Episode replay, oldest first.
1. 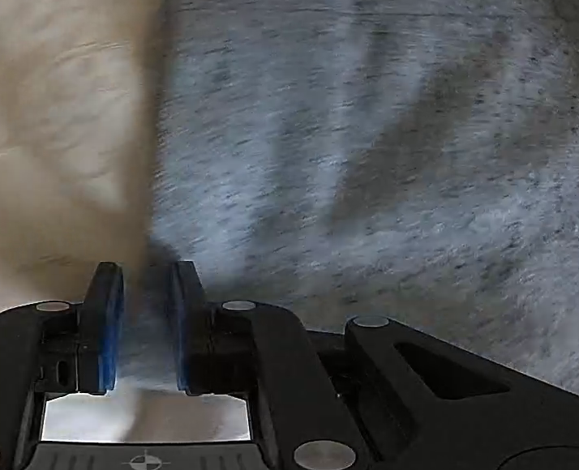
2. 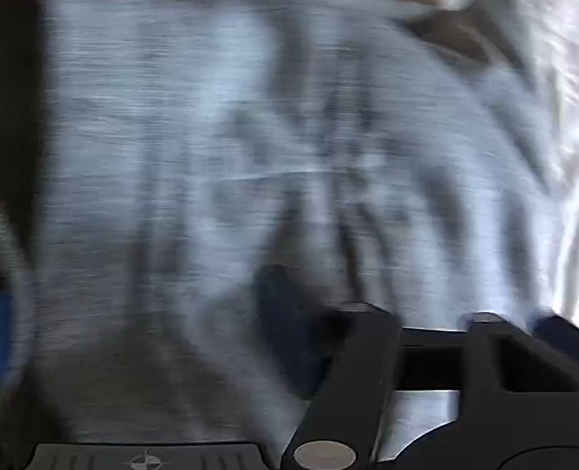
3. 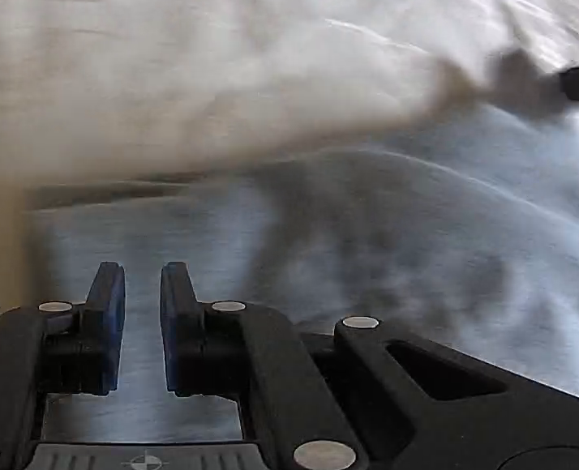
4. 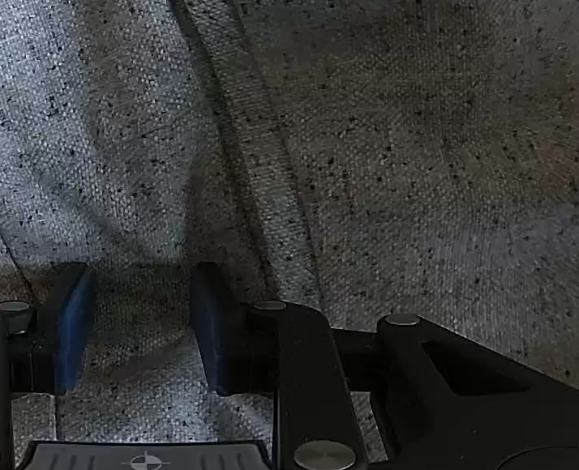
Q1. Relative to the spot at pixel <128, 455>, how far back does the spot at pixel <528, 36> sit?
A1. 0.093 m.

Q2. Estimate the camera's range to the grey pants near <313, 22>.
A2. 0.150 m.

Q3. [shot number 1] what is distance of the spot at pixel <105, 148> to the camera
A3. 0.150 m.

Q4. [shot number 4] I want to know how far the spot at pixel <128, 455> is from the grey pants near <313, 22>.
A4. 0.119 m.

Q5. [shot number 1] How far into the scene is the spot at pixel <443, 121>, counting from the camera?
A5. 0.156 m.

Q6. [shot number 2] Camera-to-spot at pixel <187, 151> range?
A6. 0.155 m.

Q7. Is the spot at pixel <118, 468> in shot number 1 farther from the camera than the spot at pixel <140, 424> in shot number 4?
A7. No.

